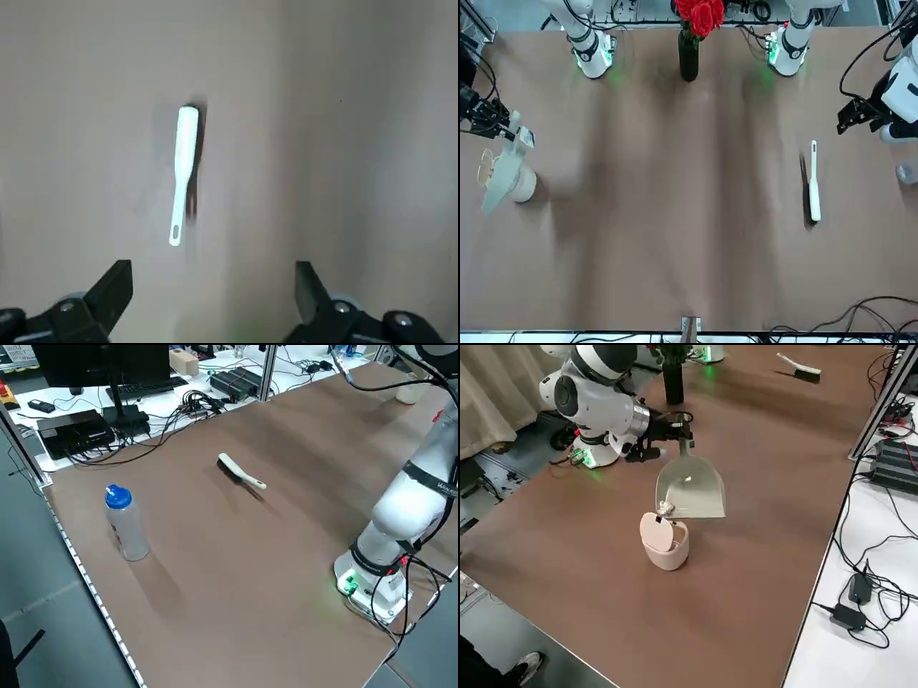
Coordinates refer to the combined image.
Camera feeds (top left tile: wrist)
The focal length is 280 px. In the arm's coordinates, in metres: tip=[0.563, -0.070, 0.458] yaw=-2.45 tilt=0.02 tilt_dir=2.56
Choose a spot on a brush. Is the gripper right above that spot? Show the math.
Brush: at (183, 172)
Spot straight below the gripper: (229, 166)
Error right in the picture ≈ -0.092 m
Error up in the picture ≈ -0.006 m
Picture right, in the arm's axes = (cos(yaw), sin(yaw)) = (cos(-2.45), sin(-2.45)) = (-0.770, -0.638)
Picture up, in the arm's axes = (-sin(yaw), cos(yaw)) = (0.638, -0.770)
Move = error right * picture right + error up * picture up = -0.092 * (-0.770, -0.638) + (-0.006) * (0.638, -0.770) = (0.067, 0.063) m
New position = tip + move = (0.563, -0.070) + (0.067, 0.063) = (0.630, -0.007) m
Distance to move = sqrt(0.067^2 + 0.063^2) = 0.092 m
Lined up (within 0.02 m)? 0.092 >= 0.02, so no
